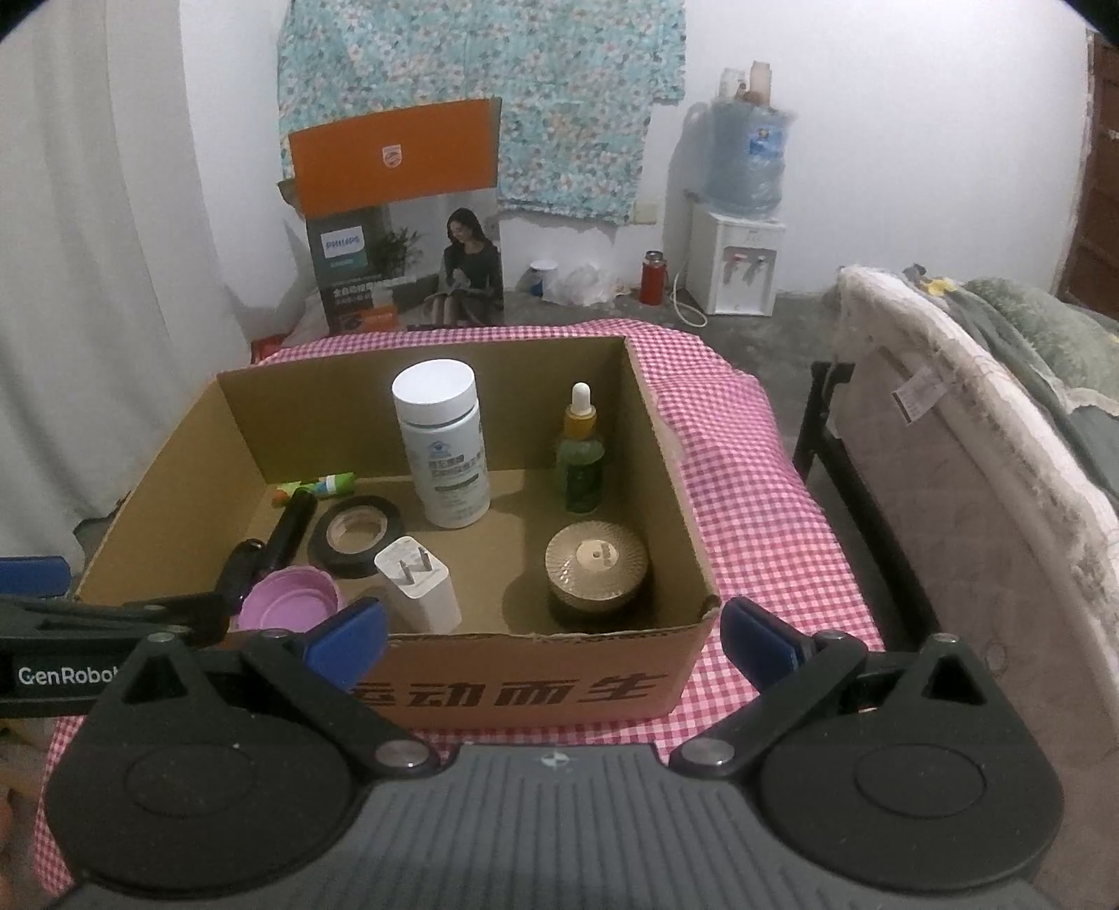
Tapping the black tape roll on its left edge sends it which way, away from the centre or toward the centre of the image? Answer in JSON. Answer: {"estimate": "toward the centre"}
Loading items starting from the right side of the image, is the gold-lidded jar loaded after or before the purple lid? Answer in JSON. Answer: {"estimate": "before"}
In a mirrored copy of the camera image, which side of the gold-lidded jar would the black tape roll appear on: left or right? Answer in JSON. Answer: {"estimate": "right"}
